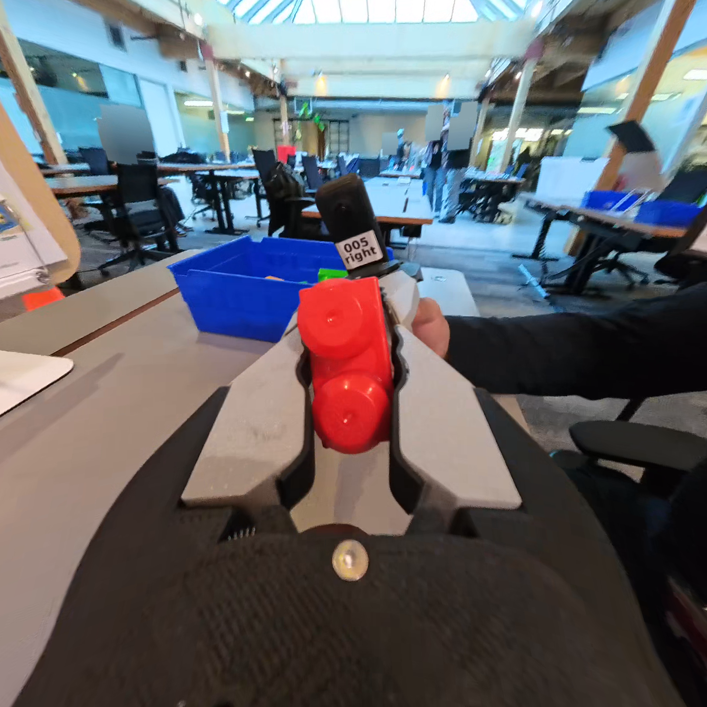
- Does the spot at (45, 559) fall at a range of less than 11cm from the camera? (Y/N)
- N.
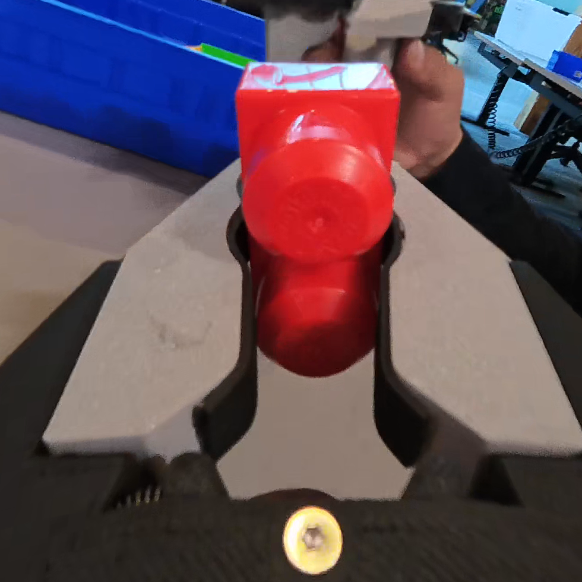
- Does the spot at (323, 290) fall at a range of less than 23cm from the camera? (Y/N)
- Y.
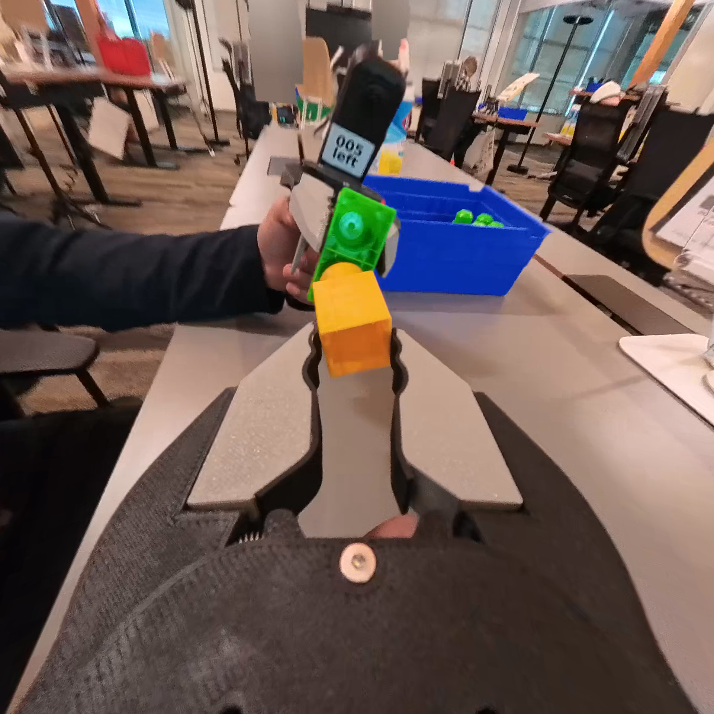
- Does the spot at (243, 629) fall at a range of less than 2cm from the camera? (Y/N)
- N.
